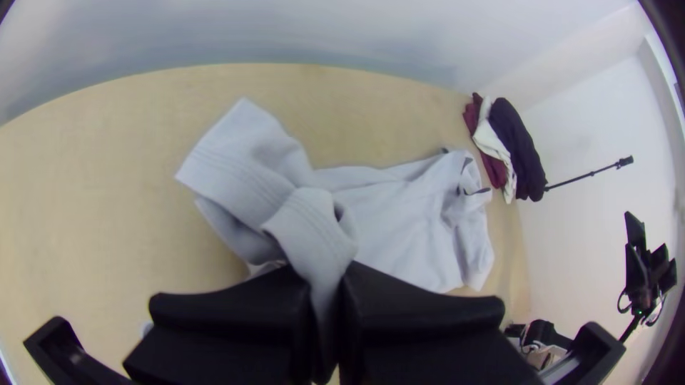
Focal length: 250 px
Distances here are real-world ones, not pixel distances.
Q1. Length of the straight line joining the point at x=175, y=165 and the point at x=269, y=101?
A1. My estimate is 14.2 centimetres.

Q2. nearer the camera? the point at x=423, y=80 or the point at x=175, y=165
A2. The point at x=175, y=165, by the look of it.

Q3. distance from the point at x=404, y=48 to the point at x=422, y=340?
A3. Around 65.5 centimetres.

